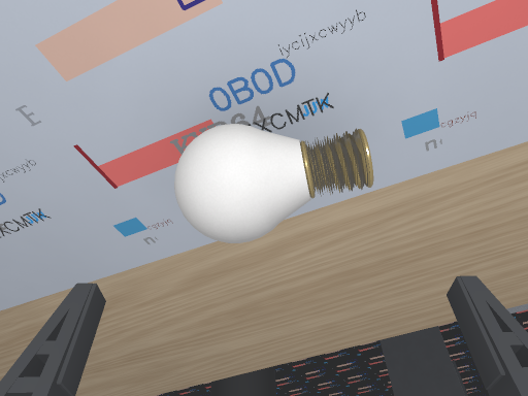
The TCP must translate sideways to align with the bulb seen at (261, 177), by 0.004 m to the left.
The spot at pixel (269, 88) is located 0.091 m from the end effector's fingertips.
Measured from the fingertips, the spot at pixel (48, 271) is 0.199 m away.
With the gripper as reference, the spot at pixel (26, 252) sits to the left.
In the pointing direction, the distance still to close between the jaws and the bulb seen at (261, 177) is 0.047 m.
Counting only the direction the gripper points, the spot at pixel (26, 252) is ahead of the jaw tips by 0.087 m.
